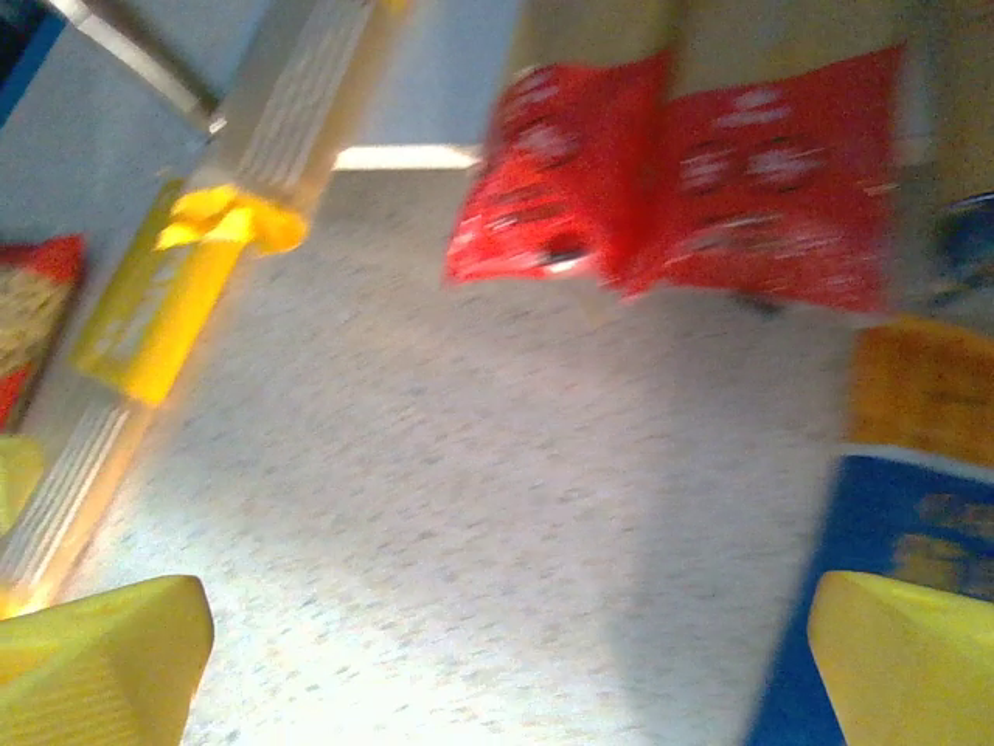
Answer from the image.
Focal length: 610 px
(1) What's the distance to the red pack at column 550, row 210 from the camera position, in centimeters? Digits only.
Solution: 21.7
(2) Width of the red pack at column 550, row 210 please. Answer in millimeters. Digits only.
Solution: 59
